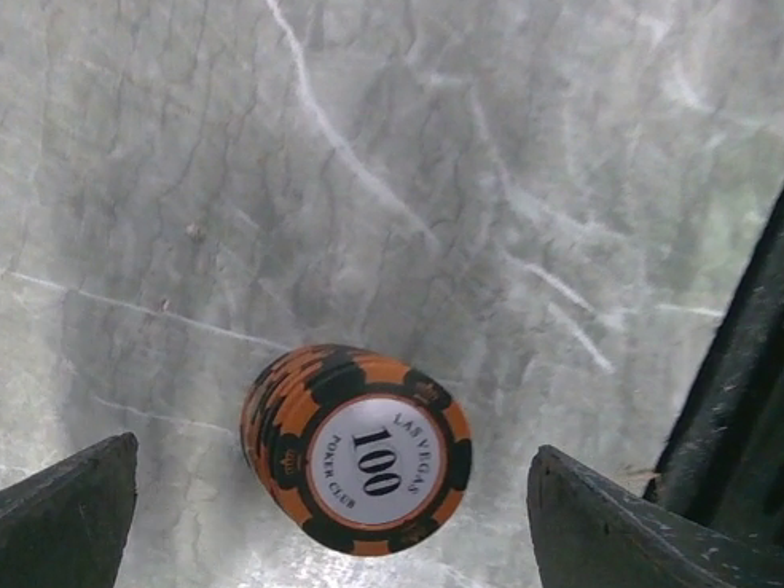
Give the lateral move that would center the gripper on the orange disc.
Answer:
right by 0.5 cm
